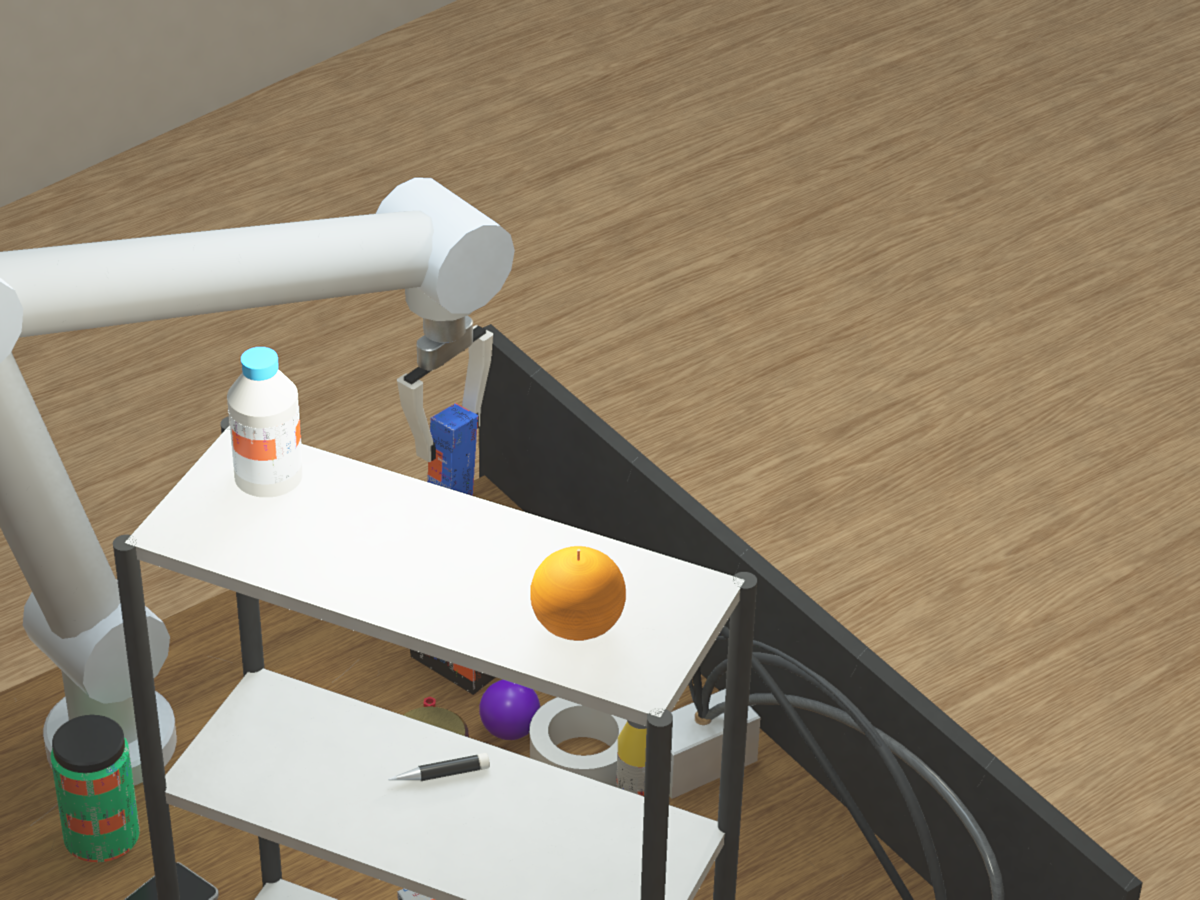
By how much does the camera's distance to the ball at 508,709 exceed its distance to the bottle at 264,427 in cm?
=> 63 centimeters
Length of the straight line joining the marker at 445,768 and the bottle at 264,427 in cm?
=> 39 centimeters
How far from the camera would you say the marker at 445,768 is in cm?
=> 252 centimeters
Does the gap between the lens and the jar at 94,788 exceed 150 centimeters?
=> Yes
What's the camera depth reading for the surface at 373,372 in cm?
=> 460 centimeters
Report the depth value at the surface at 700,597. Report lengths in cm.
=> 229 centimeters
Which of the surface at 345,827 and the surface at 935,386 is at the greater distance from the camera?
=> The surface at 935,386
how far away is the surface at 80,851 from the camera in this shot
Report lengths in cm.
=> 285 centimeters
